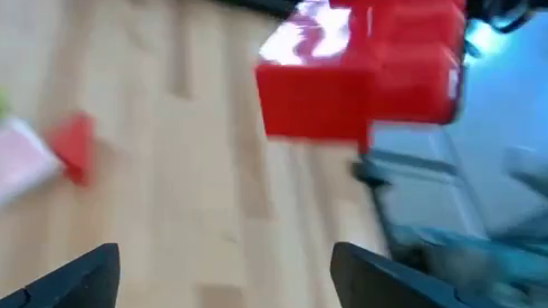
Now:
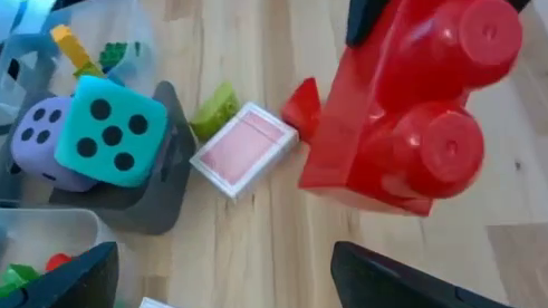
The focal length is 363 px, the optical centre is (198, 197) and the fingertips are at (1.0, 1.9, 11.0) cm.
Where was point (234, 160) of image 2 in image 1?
out of view
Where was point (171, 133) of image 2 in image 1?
out of view
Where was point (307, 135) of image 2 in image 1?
[70, 170]
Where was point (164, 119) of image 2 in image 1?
out of view
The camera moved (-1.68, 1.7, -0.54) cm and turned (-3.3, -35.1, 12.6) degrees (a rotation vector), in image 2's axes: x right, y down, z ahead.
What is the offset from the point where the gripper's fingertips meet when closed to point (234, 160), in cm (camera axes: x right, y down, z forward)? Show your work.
Same point in image 1: out of view, so can't triangulate
Depth ≈ 35.6 cm
Right of the camera = (x − centre x) × depth ÷ focal length = (234 − 198) × 35.6 ÷ 363 = 3.5 cm
Down from the camera = (y − centre y) × depth ÷ focal length = (160 − 197) × 35.6 ÷ 363 = -3.6 cm
Offset = (right, down, depth) − fingertips = (3.5, -3.6, 35.6) − (1.0, 1.9, 11.0) = (2.5, -5.5, 24.6) cm
Would the fingertips close on that exact spot? no
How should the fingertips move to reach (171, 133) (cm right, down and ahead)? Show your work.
Same point in image 1: out of view, so can't triangulate
Depth ≈ 32.9 cm
Right of the camera = (x − centre x) × depth ÷ focal length = (171 − 198) × 32.9 ÷ 363 = -2.4 cm
Down from the camera = (y − centre y) × depth ÷ focal length = (133 − 197) × 32.9 ÷ 363 = -5.8 cm
Offset = (right, down, depth) − fingertips = (-2.4, -5.8, 32.9) − (1.0, 1.9, 11.0) = (-3.4, -7.7, 21.9) cm
Would the fingertips close on that exact spot? no
